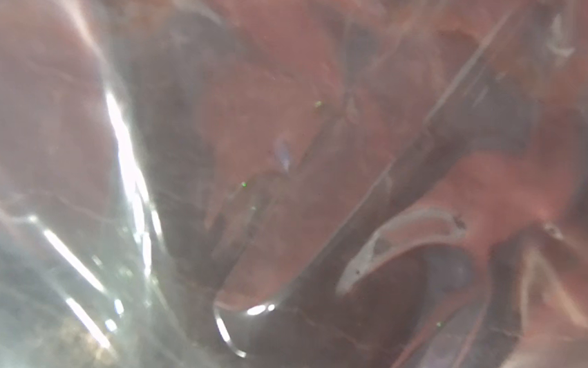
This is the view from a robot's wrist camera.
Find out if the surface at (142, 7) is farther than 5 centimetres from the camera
yep
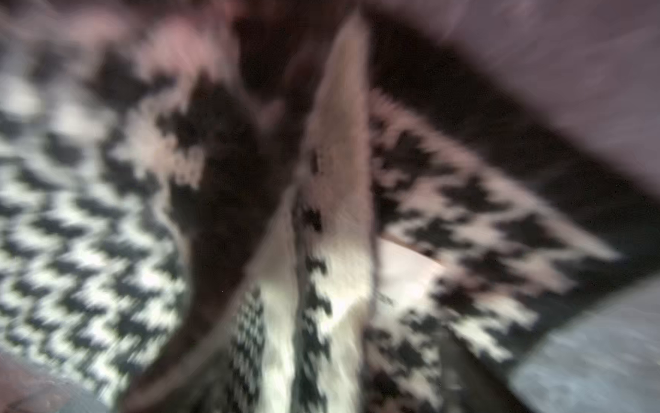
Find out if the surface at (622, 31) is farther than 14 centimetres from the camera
nope
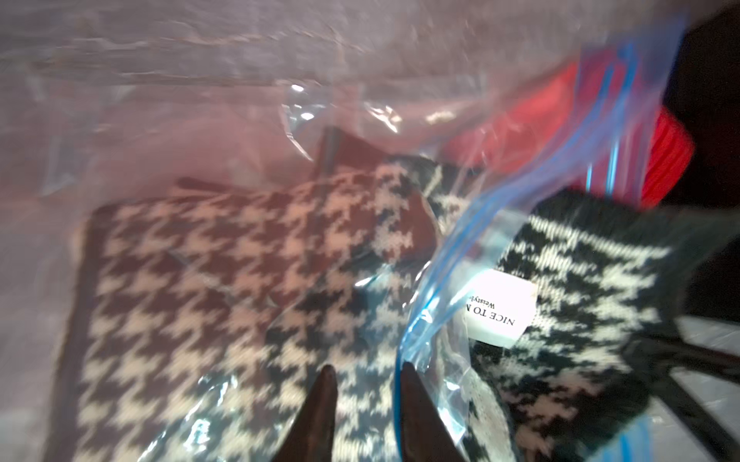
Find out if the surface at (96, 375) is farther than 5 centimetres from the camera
yep
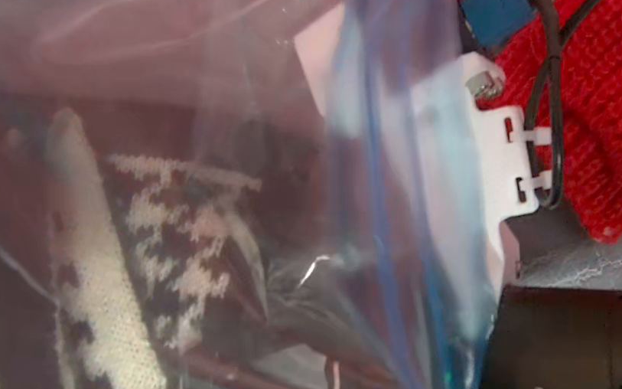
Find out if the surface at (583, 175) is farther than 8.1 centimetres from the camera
yep
